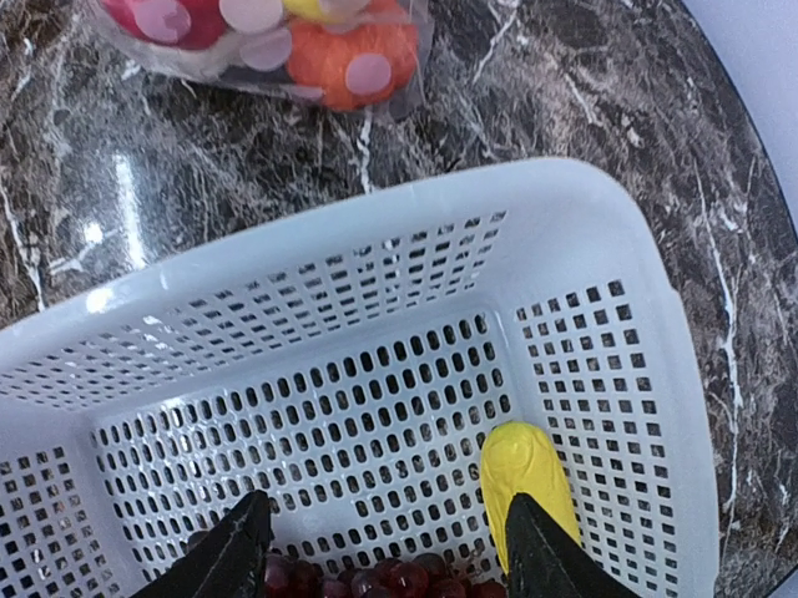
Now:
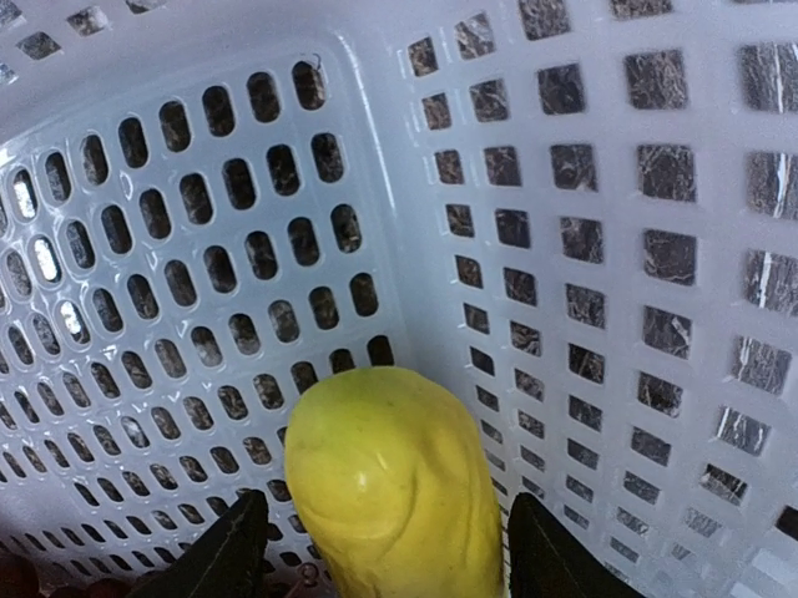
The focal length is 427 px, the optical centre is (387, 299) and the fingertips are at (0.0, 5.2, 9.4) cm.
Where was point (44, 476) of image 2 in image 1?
[338, 499]
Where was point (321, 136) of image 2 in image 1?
[486, 343]
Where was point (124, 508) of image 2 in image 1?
[382, 515]
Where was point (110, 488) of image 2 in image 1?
[378, 503]
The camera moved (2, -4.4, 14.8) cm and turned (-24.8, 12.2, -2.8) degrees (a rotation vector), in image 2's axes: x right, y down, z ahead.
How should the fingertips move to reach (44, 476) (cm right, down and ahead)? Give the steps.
Match in image 1: (338, 499)
Lens distortion: too large to triangulate
Depth: about 8.9 cm
Right of the camera: about -10.0 cm
Down from the camera: about 5.2 cm
Offset = (right, down, depth) - fingertips = (-10.0, 5.2, 8.9) - (0.0, 5.2, 9.4) = (-10.0, 0.0, -0.5) cm
Would closing now pinch that exact spot? no
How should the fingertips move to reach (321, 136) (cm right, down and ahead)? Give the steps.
Match in image 1: (486, 343)
Lens distortion: too large to triangulate
Depth: about 8.4 cm
Right of the camera: about -1.4 cm
Down from the camera: about -3.4 cm
Offset = (right, down, depth) - fingertips = (-1.4, -3.4, 8.4) - (0.0, 5.2, 9.4) = (-1.4, -8.6, -1.0) cm
Would closing now pinch that exact spot? no
